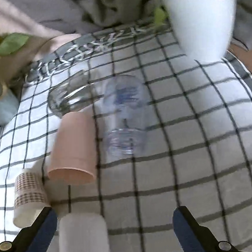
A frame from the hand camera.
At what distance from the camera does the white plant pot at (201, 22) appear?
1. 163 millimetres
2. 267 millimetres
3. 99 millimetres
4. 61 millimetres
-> 2. 267 millimetres
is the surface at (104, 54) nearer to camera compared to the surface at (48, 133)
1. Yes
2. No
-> 2. No
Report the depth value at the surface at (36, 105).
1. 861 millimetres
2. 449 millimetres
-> 2. 449 millimetres
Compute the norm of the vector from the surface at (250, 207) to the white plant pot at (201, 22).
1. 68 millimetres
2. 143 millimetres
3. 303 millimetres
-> 3. 303 millimetres
